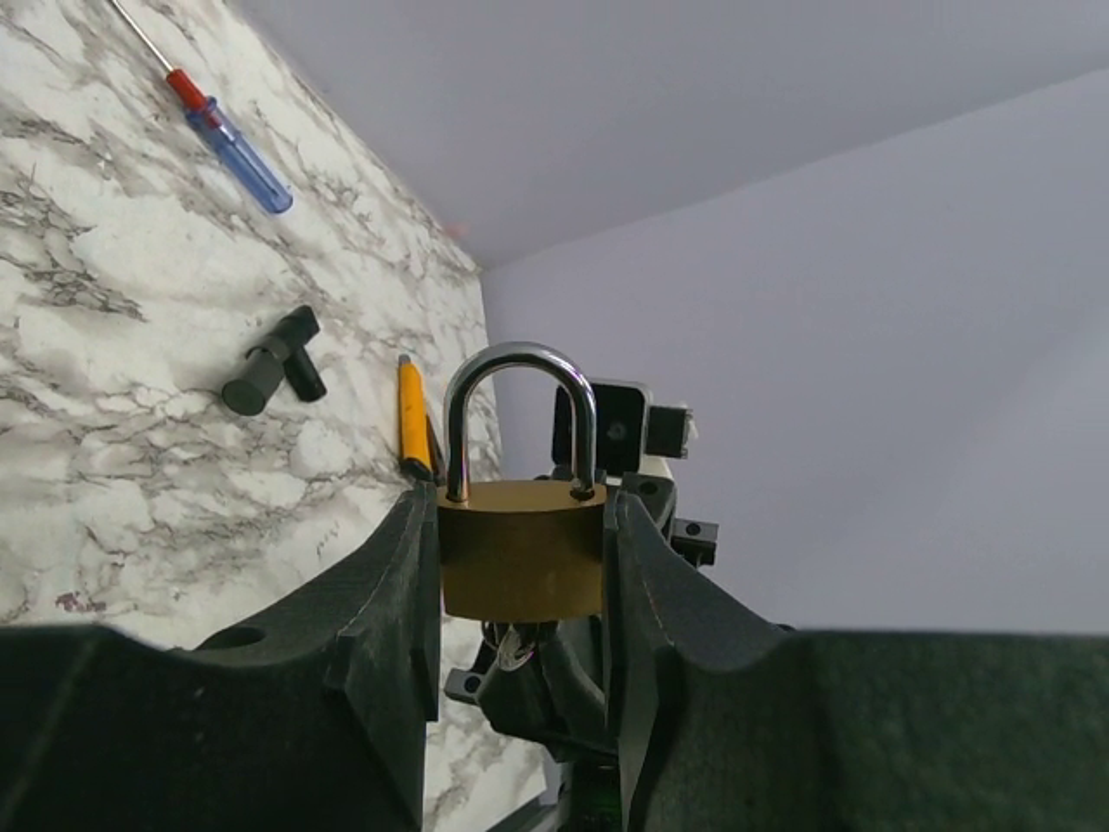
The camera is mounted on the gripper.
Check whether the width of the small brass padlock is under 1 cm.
No

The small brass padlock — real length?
6.0 cm

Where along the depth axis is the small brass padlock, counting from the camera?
13.7 cm

